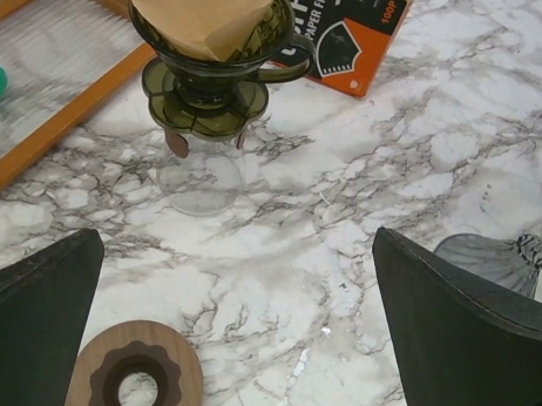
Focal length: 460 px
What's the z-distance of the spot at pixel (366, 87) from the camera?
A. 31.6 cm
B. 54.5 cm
B
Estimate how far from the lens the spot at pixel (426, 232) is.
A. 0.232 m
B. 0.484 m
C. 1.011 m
B
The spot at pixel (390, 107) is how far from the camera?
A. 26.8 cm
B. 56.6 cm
B
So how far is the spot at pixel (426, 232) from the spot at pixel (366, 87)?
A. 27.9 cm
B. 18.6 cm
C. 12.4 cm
B
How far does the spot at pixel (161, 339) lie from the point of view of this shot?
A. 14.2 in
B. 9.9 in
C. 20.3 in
A
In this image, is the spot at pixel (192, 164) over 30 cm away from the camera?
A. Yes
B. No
A
